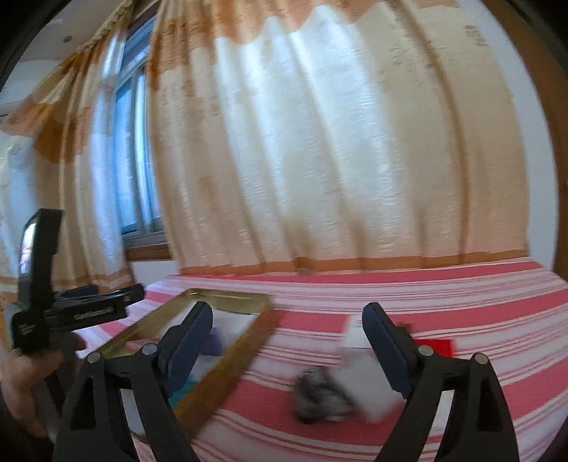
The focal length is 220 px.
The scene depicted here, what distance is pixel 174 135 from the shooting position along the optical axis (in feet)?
1.705

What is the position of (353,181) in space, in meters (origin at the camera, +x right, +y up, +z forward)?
(0.145, 0.138, 0.449)

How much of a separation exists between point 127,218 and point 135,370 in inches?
47.61

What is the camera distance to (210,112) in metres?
0.470

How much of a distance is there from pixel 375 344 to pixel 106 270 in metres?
1.079

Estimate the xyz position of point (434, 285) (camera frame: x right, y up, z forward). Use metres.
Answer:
(0.296, -0.082, 0.358)

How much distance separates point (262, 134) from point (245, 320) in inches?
17.12

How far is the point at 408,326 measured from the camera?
0.839ft

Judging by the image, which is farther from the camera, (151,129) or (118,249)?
(118,249)

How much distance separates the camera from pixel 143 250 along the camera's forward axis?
0.813 meters

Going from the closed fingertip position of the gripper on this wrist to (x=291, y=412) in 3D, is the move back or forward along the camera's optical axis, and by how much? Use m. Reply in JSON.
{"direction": "forward", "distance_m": 0.047}

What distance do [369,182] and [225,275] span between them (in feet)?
1.533

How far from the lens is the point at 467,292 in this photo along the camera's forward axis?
0.984ft

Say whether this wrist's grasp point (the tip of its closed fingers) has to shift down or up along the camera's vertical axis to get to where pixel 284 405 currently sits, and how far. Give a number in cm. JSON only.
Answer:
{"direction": "down", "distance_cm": 13.3}

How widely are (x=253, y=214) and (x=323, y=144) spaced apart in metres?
0.235

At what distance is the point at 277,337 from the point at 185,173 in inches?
19.64

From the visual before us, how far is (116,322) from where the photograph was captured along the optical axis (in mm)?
378

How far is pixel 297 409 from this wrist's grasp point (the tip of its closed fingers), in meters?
0.117

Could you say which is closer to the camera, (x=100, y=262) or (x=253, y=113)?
(x=253, y=113)

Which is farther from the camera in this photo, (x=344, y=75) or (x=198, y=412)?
(x=344, y=75)

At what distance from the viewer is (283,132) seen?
1.551 feet

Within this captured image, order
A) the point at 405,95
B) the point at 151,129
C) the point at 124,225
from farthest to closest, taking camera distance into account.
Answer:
the point at 124,225 > the point at 151,129 > the point at 405,95

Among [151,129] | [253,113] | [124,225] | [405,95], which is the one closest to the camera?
[405,95]

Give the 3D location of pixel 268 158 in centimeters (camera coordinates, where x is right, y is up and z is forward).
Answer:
(-4.4, 21.5, 51.3)

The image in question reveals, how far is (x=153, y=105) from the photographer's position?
1.733 ft

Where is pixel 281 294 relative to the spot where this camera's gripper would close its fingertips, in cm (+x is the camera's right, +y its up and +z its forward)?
(-1.2, -6.9, 32.8)

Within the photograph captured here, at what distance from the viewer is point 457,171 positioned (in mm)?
348
